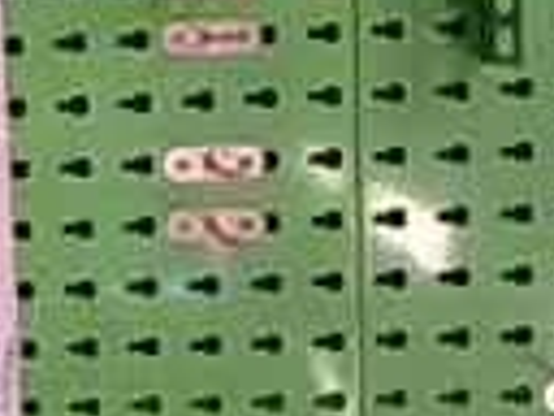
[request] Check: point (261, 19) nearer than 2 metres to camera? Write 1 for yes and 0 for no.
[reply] 1
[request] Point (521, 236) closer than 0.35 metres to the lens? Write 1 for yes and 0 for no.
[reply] 0
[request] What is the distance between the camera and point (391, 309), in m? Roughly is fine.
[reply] 0.80 metres
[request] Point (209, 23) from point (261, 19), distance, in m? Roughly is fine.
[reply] 0.04 metres
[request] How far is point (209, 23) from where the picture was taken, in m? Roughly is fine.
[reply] 0.74 metres
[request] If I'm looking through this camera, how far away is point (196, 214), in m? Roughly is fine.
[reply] 0.76 metres
